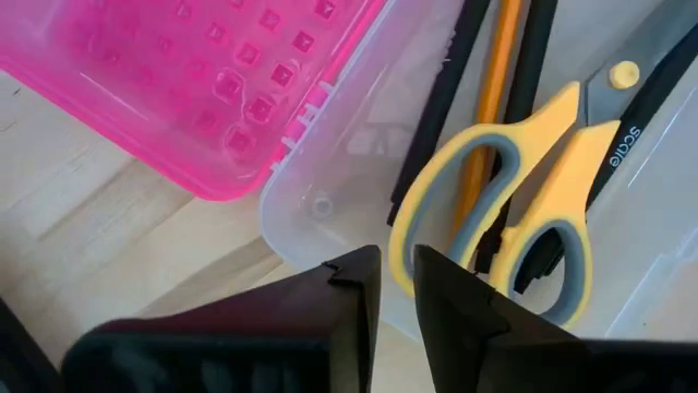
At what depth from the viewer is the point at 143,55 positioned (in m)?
0.158

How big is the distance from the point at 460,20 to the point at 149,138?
0.140 metres

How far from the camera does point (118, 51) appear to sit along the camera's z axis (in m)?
0.156

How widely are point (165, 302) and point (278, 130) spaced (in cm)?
9.4

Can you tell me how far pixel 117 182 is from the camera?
6.30 inches

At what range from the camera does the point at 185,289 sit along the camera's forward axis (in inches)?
6.31

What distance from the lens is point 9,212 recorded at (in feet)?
0.525

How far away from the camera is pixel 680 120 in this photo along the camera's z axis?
158 millimetres

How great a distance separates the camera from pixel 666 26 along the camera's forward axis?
0.505 ft

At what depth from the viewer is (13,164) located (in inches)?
6.30

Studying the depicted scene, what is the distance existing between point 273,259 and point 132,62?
0.109 metres

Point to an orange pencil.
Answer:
(496, 66)

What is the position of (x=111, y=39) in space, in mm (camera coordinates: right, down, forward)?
(-108, -72, 156)

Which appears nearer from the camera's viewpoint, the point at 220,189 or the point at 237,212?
the point at 220,189

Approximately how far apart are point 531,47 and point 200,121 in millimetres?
147

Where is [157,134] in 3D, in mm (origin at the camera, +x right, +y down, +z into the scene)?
(-78, -26, 141)

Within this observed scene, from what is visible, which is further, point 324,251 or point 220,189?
point 324,251
